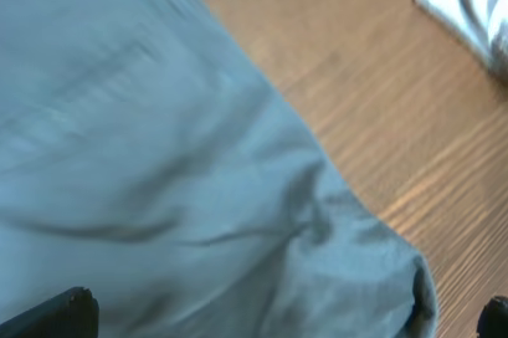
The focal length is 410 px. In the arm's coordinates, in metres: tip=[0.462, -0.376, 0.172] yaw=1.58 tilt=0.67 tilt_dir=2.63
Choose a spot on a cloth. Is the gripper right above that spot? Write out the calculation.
Cloth: pixel (113, 168)
Spot straight below the gripper: (188, 248)
Error right in the image ~ -0.047 m
Error up in the image ~ 0.049 m
Image right, in the arm's axes = (cos(yaw), sin(yaw)) = (cos(1.58), sin(1.58)) = (-0.009, 1.000)
Image up, in the arm's axes = (-sin(yaw), cos(yaw)) = (-1.000, -0.009)
Move = error right * image right + error up * image up = -0.047 * (-0.009, 1.000) + 0.049 * (-1.000, -0.009) = (-0.049, -0.047) m
Goal = tip + move = (0.462, -0.376) + (-0.049, -0.047) = (0.413, -0.423) m
Length of the move = sqrt((-0.049)**2 + (-0.047)**2) = 0.068 m
Lined up (within 0.02 m)? 0.068 >= 0.02, so no
